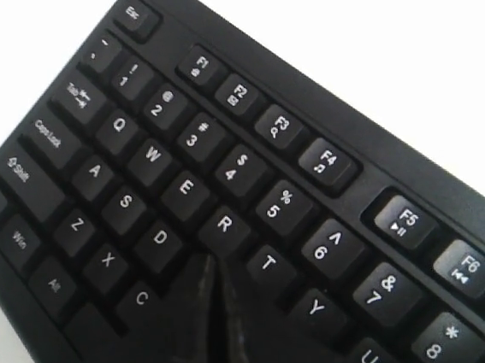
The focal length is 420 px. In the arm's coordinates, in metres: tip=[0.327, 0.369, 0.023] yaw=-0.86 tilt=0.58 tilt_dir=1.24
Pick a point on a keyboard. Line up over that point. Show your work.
Keyboard: at (175, 143)
Where the gripper would land: (230, 299)
Error right in the image ~ -0.021 m
Error up in the image ~ 0.054 m
Image right, in the arm's axes = (cos(yaw), sin(yaw)) = (cos(-0.86), sin(-0.86)) = (0.652, -0.758)
Image up, in the arm's axes = (-sin(yaw), cos(yaw)) = (0.758, 0.652)
Move = error right * image right + error up * image up = -0.021 * (0.652, -0.758) + 0.054 * (0.758, 0.652) = (0.027, 0.051) m
Goal = tip + move = (0.327, 0.369) + (0.027, 0.051) = (0.354, 0.420) m
Distance to move = sqrt(0.027**2 + 0.051**2) = 0.058 m
Lined up before moving (within 0.02 m)? 0.058 >= 0.02, so no
